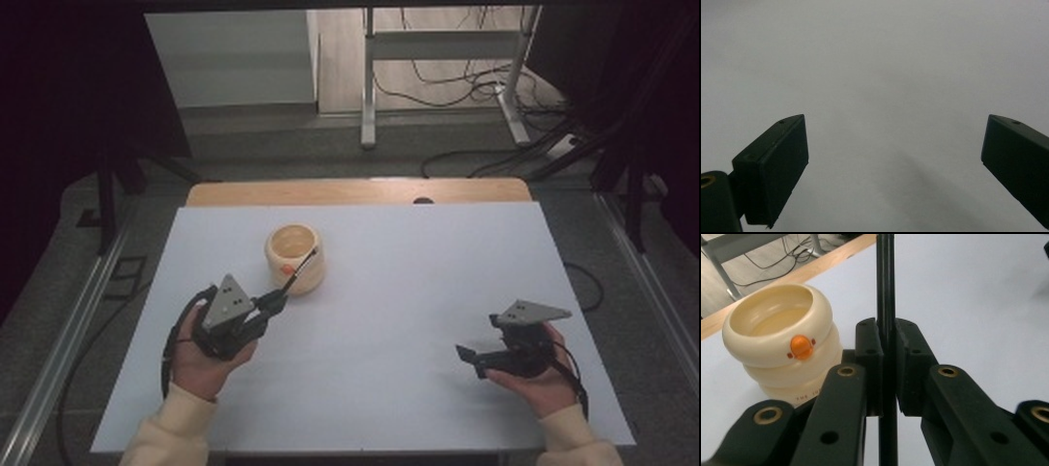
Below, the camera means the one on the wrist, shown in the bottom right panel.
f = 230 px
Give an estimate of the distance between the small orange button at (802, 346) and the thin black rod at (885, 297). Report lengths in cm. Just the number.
10.3
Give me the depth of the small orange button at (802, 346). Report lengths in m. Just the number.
0.187
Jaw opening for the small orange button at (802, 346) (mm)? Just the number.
19
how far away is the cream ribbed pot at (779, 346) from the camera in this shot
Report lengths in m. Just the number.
0.184
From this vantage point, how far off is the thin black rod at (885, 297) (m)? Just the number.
0.109
